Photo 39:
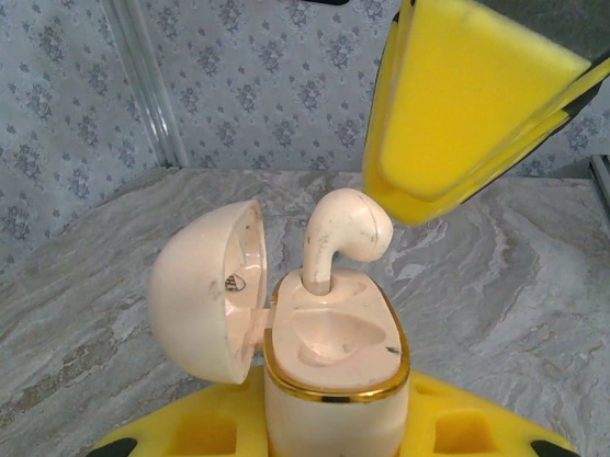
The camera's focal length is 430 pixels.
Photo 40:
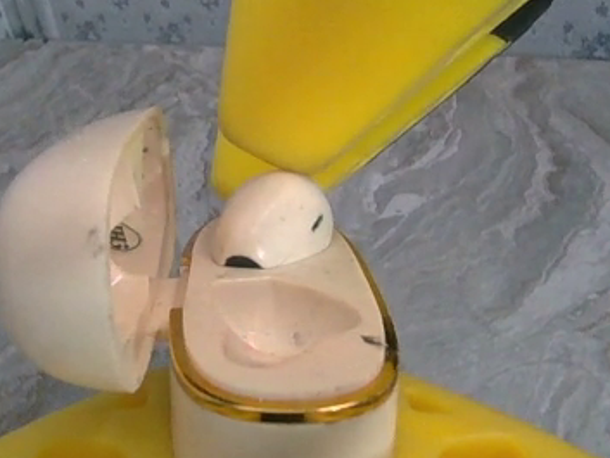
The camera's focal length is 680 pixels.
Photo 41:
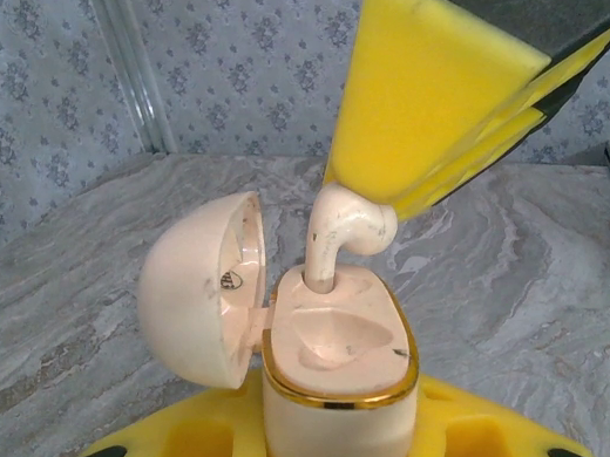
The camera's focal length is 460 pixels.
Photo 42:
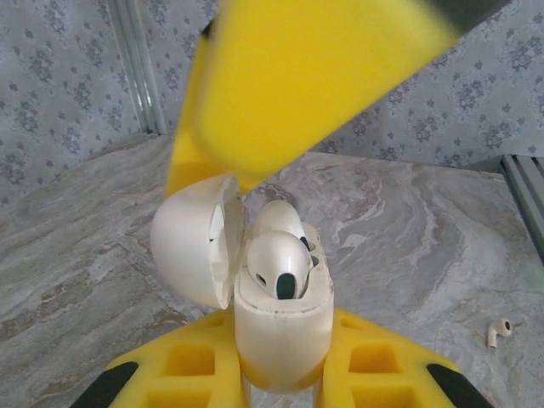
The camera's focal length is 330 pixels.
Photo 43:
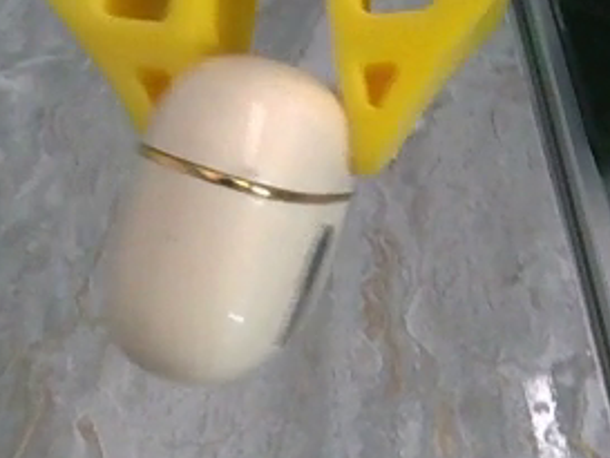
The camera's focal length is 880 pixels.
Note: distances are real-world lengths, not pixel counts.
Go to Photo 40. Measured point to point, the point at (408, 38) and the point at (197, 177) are 438 millimeters apart.
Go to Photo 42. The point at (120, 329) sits 309 millimeters from the camera.
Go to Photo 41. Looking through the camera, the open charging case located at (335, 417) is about 56 millimeters away.
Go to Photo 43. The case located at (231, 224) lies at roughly 103 millimeters from the camera.
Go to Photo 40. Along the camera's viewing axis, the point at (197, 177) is 503 millimeters out.
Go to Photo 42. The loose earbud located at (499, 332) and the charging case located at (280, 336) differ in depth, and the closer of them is the charging case.
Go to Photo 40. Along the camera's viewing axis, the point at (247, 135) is 87 millimeters out.
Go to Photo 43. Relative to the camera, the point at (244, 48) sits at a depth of 145 millimeters.
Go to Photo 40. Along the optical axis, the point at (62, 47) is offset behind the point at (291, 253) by 636 millimeters.
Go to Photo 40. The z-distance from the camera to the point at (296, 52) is 79 millimeters.
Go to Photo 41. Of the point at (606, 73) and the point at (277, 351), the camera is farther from the point at (606, 73).
